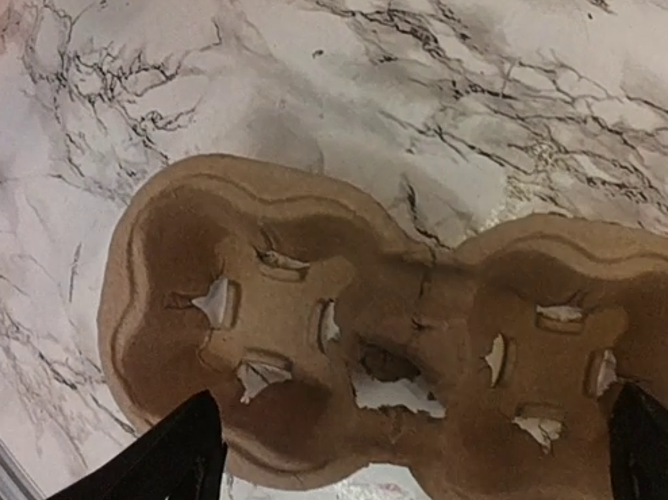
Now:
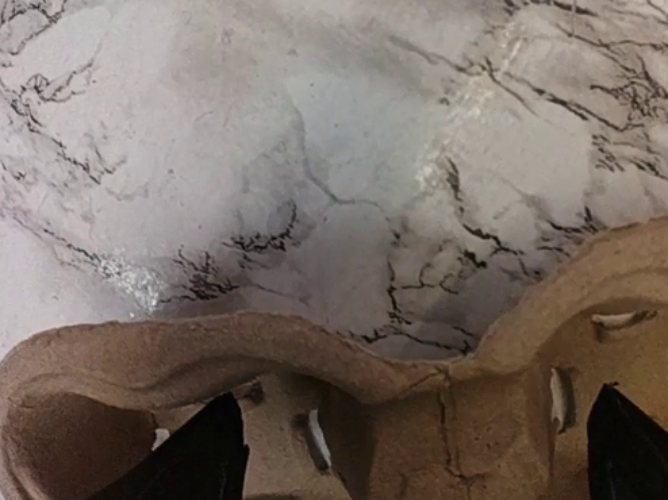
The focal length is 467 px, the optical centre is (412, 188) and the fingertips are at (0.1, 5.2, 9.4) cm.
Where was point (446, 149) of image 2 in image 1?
[408, 179]
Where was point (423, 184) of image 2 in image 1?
[392, 199]
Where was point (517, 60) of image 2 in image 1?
[458, 127]
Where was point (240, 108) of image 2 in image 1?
[286, 147]
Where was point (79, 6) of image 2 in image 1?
[187, 72]
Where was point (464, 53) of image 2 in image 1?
[425, 122]
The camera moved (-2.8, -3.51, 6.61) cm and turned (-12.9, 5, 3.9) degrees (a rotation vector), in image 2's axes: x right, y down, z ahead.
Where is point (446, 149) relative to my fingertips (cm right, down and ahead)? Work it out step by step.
Same point in image 1: (408, 179)
Lens distortion: small
Corrected for the turn = (408, 179) rotated by (12.9, -5, -3.9) degrees = (362, 73)
Parallax in x = 362 − 446 = -84 px
Pixels from centre = 362 − 412 = -50 px
Depth = (focal length × move right − pixels from centre × move ahead) / parallax = (467 × (-2.8) − (-50) × 6.61) / (-84) = (-1307.6 − (-330.5)) / (-84) = -977.1 / (-84) = 11.6 cm
Right of the camera = (x − centre x) × depth / focal length = (446 − 412) × 11.6 / 467 = 0.8 cm
Down from the camera = (y − centre y) × depth / focal length = (149 − 188) × 11.6 / 467 = -1.0 cm
From the fingertips = (right, down, depth) − fingertips = (0.8, -1.0, 11.6) − (0.1, 5.2, 9.4) = (0.7, -6.2, 2.2) cm
If I closed now, would that point be between the fingertips? no
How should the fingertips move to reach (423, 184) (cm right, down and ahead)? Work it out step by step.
Same point in image 1: (392, 199)
Lens distortion: small
Corrected for the turn = (392, 199) rotated by (12.9, -5, -3.9) degrees = (347, 95)
Parallax in y = 95 − 184 = -89 px
Pixels from centre = 95 − 188 = -93 px
Depth = (focal length × move down − pixels from centre × move ahead) / parallax = (467 × (-3.51) − (-93) × 6.61) / (-89) = (-1639.17 − (-614.73)) / (-89) = -1024.44 / (-89) = 11.5 cm
Right of the camera = (x − centre x) × depth / focal length = (423 − 412) × 11.5 / 467 = 0.3 cm
Down from the camera = (y − centre y) × depth / focal length = (184 − 188) × 11.5 / 467 = -0.1 cm
From the fingertips = (right, down, depth) − fingertips = (0.3, -0.1, 11.5) − (0.1, 5.2, 9.4) = (0.2, -5.3, 2.1) cm
If I closed now, would that point be between the fingertips? no
